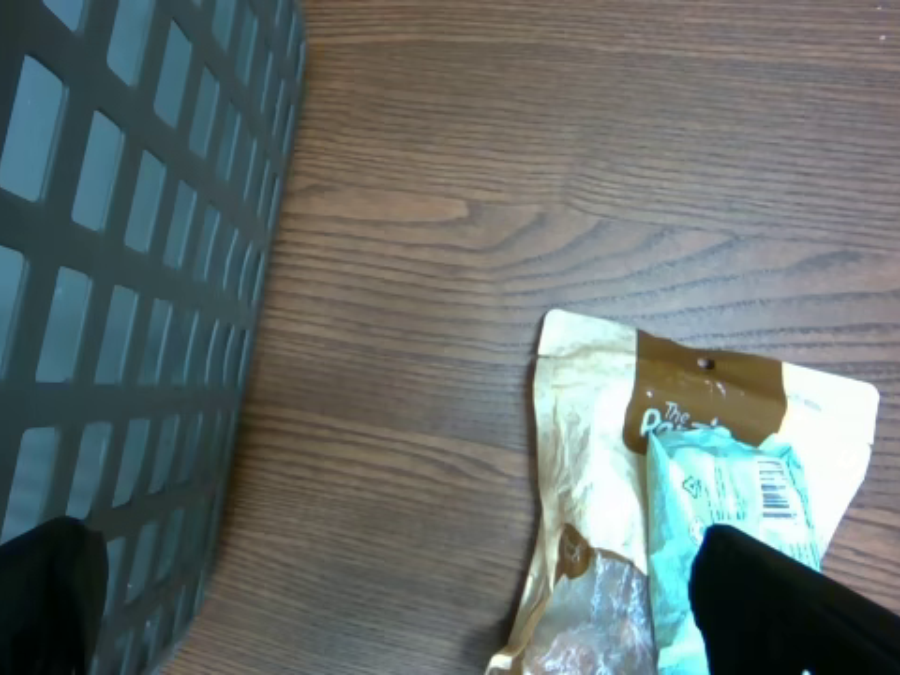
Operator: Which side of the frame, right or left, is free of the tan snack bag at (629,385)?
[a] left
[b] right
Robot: a
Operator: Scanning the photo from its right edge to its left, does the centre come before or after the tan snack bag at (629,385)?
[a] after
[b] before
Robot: a
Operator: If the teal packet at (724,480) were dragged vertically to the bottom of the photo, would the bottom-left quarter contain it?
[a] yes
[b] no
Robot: b
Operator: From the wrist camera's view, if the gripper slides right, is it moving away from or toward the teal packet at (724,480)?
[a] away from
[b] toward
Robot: b
